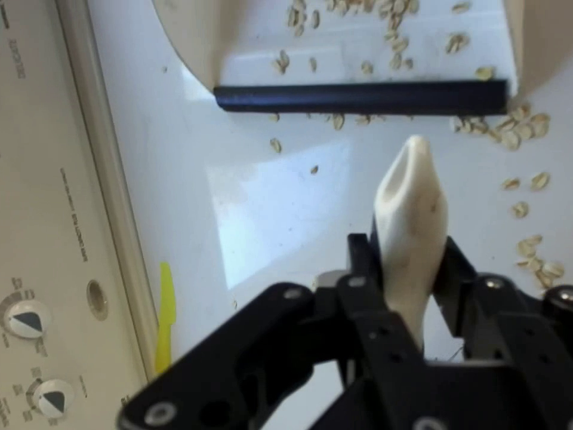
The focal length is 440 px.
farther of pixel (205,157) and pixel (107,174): pixel (107,174)
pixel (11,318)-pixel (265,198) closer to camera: pixel (265,198)
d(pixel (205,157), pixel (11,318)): 27 centimeters
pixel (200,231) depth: 39 centimeters
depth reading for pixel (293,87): 27 centimeters
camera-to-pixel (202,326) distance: 44 centimeters
